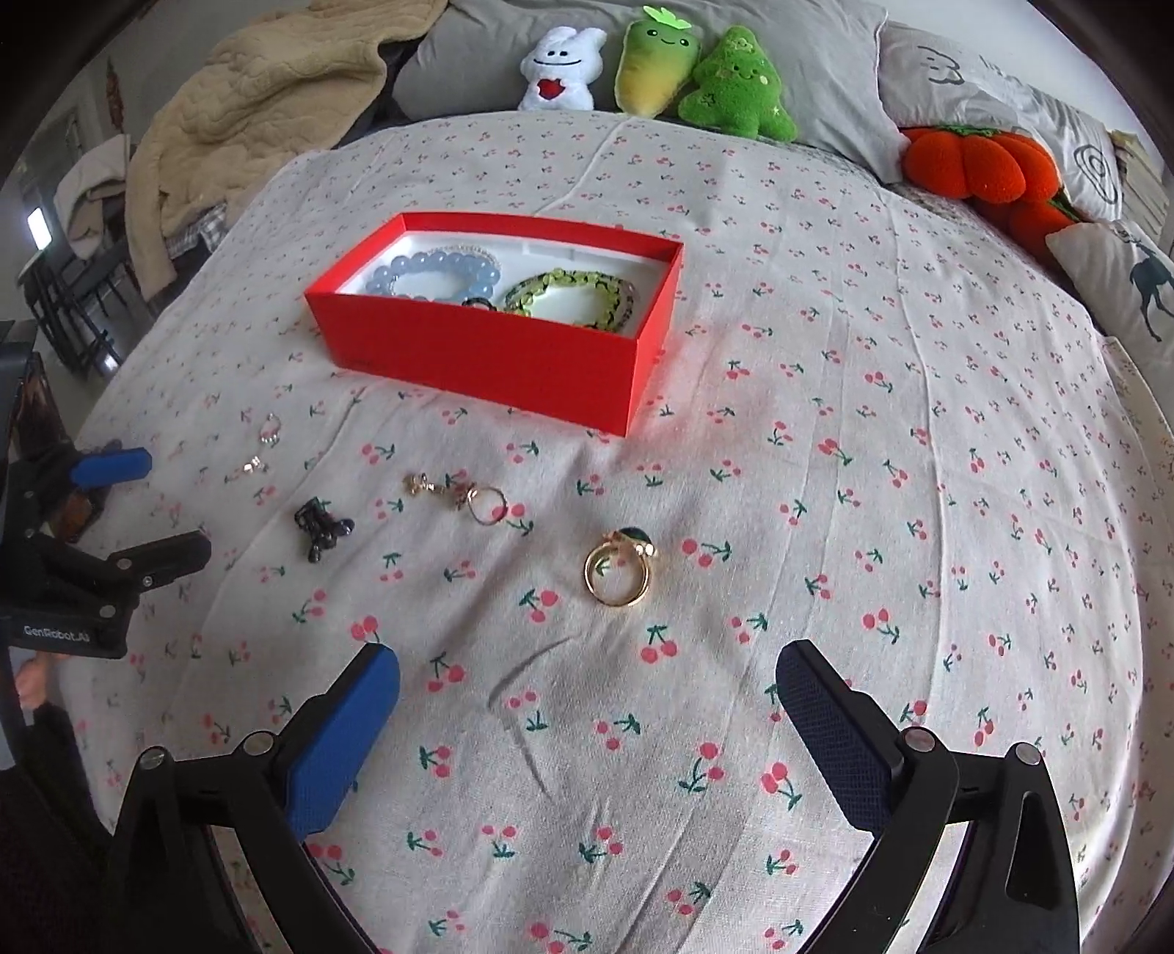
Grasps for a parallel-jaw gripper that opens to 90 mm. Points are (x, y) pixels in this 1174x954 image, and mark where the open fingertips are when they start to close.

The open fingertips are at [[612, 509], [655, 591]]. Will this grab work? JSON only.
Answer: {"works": true}

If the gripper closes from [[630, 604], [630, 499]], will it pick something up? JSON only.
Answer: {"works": true}

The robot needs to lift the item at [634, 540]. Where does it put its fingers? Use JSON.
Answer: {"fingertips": [[621, 501], [632, 604]]}

